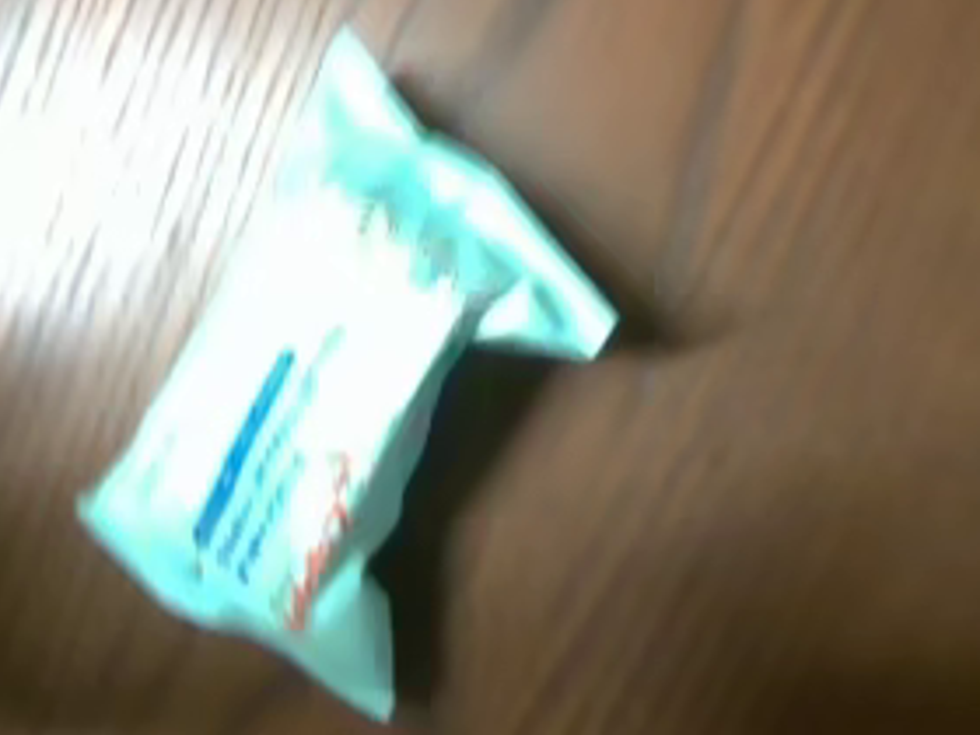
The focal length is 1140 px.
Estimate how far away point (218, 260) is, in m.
0.270
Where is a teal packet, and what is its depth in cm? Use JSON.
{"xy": [330, 379], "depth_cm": 22.2}
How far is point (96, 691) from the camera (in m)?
0.276
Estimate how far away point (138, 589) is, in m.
0.274
